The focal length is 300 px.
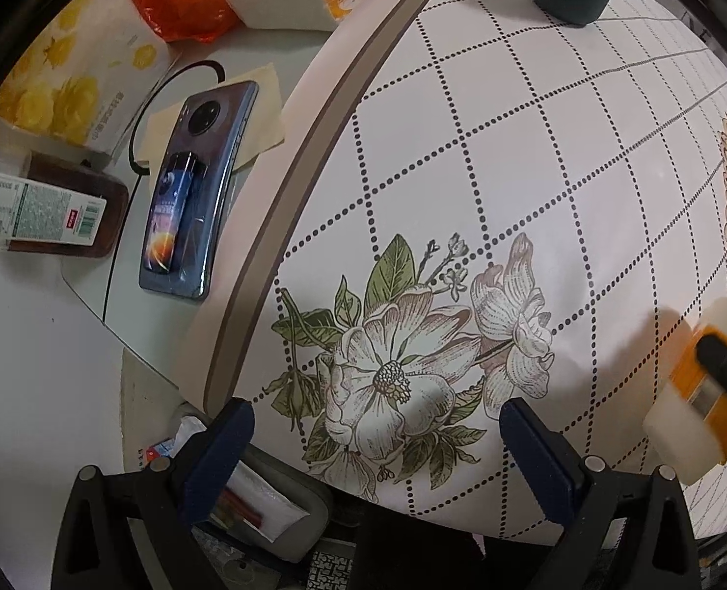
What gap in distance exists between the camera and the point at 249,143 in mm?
168

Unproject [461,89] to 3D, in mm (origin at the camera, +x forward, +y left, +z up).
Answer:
(144, -57, 125)

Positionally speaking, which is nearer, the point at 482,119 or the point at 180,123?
the point at 482,119

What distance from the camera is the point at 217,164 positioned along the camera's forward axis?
16.6 cm

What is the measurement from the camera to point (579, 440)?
0.13 meters

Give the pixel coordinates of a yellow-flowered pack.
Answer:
[59,77]

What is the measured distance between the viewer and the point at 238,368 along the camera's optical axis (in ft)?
0.55

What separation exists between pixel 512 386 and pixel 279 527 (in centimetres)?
58.6

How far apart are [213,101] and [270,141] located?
2.78 inches

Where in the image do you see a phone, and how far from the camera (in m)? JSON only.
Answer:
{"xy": [186, 194], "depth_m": 0.164}

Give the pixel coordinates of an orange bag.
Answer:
(181, 8)

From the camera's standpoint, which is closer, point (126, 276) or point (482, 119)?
point (482, 119)

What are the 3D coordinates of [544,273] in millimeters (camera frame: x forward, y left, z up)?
(136, -94, 12)

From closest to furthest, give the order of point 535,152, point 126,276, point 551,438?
point 551,438
point 535,152
point 126,276

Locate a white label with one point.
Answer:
(44, 214)

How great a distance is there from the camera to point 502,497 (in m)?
0.14

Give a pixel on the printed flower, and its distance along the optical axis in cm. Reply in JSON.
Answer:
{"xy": [402, 365], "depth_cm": 15.0}

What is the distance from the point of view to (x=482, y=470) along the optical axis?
0.14 metres

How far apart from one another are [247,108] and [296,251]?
11.3 centimetres

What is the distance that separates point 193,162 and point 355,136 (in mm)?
107

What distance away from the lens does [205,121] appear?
16.8cm

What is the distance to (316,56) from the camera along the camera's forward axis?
0.15 metres
